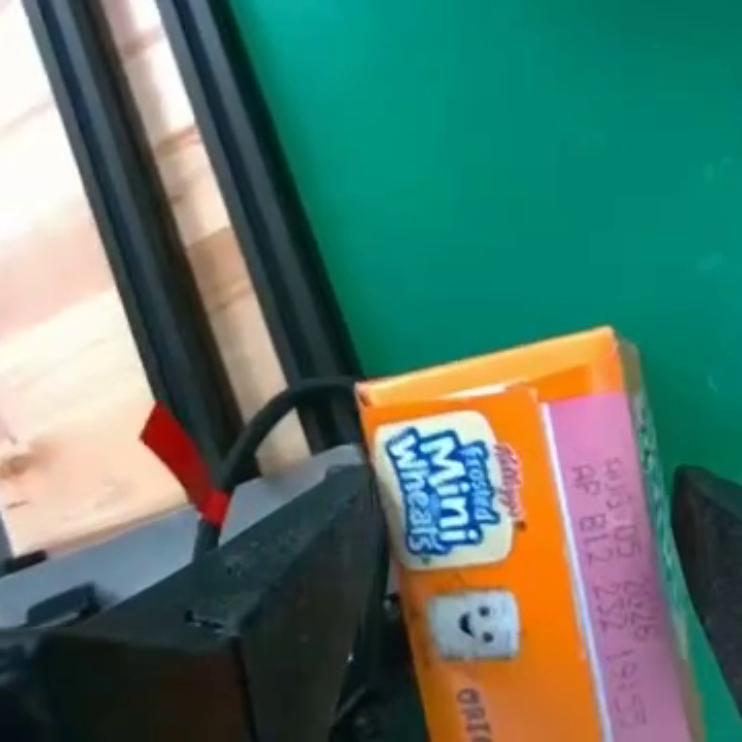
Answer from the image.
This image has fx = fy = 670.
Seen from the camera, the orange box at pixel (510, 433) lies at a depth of 4 inches.
